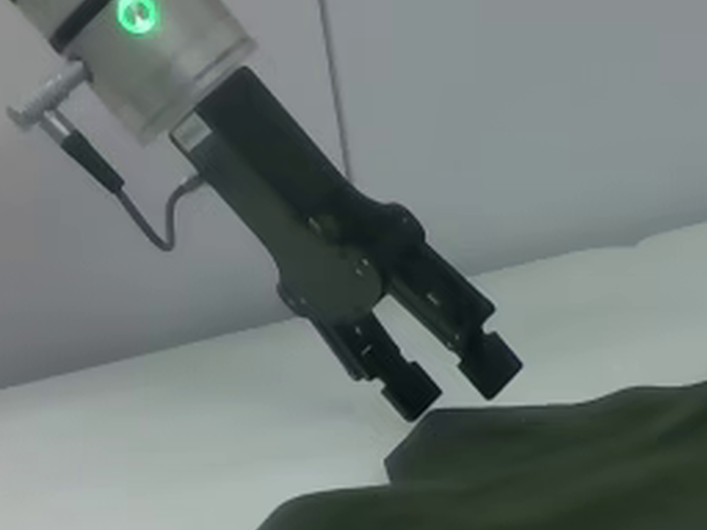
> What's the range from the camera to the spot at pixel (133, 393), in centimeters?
Its depth is about 82.1 cm.
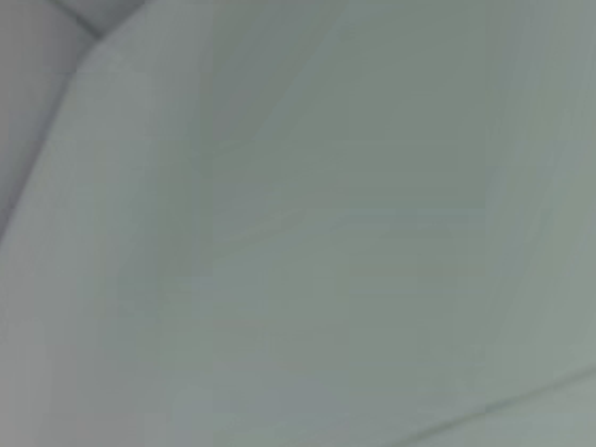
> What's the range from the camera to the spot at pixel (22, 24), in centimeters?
Its depth is about 118.4 cm.
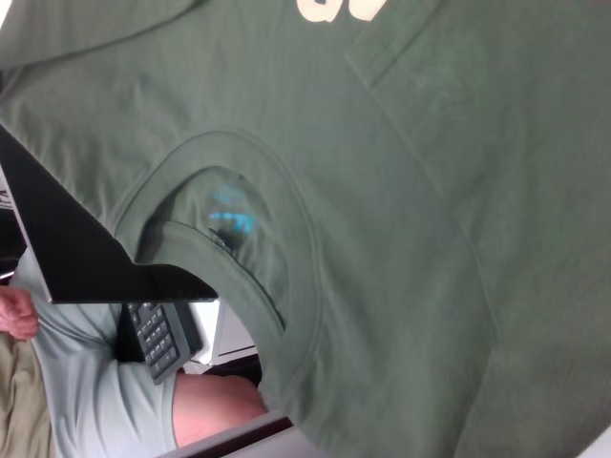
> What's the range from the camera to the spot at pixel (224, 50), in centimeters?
Its depth is about 32.7 cm.
